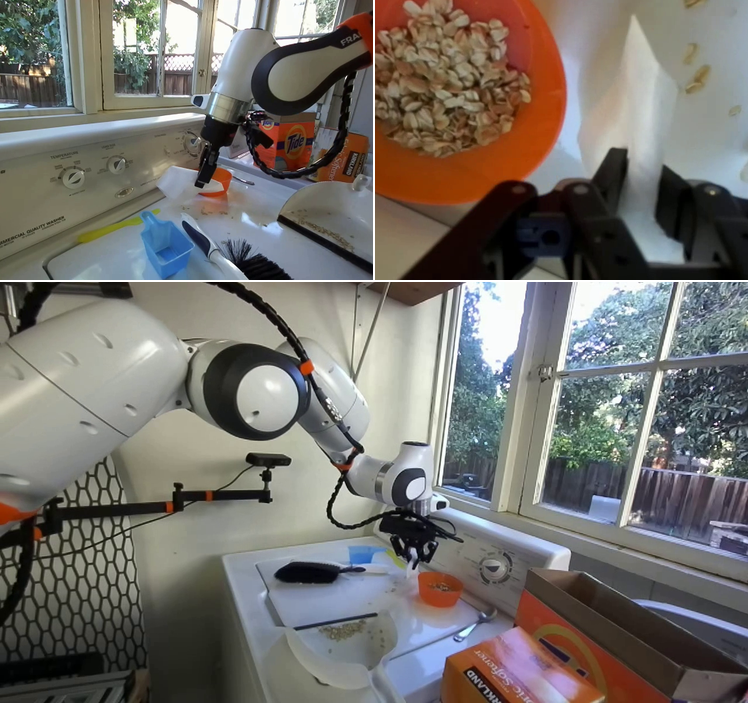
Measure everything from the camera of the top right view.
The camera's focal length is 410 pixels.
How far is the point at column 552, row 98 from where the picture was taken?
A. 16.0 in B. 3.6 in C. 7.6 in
C
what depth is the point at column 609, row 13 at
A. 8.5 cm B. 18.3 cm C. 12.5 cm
B
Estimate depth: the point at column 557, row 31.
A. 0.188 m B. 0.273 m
A
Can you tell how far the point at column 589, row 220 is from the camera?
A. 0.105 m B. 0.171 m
A
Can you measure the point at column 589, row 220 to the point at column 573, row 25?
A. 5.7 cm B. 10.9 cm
B
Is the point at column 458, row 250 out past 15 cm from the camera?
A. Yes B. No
B
